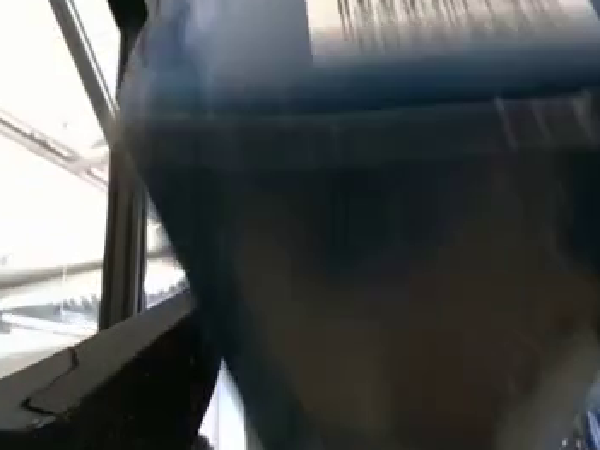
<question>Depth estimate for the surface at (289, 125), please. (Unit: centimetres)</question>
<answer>Approximately 5.6 centimetres</answer>
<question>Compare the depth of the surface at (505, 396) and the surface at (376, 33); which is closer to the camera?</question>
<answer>The surface at (376, 33)</answer>
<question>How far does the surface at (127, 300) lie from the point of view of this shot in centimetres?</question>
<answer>Approximately 58.2 centimetres</answer>
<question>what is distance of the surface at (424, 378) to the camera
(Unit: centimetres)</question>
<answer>Approximately 7.8 centimetres</answer>
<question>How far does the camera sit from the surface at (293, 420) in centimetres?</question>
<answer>Approximately 8.7 centimetres</answer>
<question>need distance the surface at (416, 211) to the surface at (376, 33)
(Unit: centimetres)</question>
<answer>Approximately 2.0 centimetres</answer>
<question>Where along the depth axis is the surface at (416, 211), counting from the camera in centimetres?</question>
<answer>Approximately 6.0 centimetres</answer>
